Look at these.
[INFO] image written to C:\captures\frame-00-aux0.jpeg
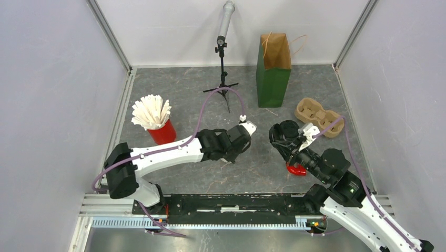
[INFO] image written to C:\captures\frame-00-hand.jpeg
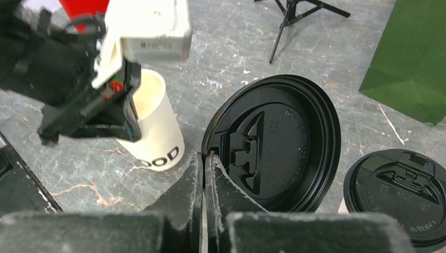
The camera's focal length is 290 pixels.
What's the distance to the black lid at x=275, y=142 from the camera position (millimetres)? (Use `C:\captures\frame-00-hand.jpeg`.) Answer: Around 172 mm.
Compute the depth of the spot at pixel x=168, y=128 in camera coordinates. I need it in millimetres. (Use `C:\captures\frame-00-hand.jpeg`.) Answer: Around 339 mm.
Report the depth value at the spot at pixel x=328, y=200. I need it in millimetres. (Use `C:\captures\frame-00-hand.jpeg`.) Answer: Around 372 mm.
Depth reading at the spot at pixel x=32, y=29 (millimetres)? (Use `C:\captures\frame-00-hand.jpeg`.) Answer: Around 183 mm.
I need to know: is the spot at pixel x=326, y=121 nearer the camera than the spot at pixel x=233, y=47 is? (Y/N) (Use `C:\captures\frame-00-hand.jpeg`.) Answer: Y.
